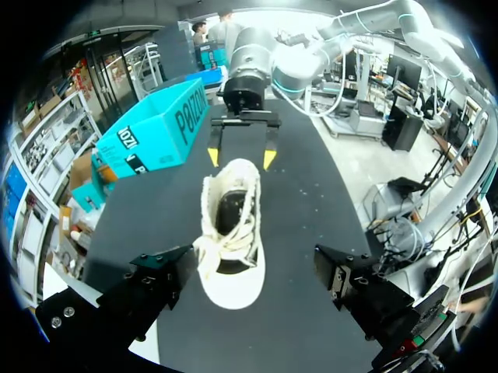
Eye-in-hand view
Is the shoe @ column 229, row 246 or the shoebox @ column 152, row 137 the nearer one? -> The shoe
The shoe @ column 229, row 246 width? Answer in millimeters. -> 75 millimeters
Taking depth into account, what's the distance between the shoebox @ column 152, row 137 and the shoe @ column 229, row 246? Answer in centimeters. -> 32.7 centimeters
